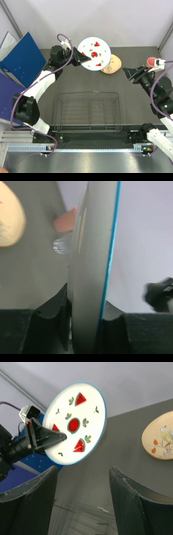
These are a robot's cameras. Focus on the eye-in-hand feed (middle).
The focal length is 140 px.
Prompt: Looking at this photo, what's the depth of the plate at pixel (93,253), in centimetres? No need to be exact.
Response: 6

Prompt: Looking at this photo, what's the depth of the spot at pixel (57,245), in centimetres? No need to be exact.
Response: 62

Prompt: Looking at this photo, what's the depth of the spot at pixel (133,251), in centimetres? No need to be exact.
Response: 73

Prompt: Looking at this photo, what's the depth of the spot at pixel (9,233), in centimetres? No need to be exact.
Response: 40

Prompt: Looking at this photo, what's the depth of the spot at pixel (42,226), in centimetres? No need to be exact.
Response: 55

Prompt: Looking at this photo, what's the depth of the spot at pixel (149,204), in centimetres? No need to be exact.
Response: 64

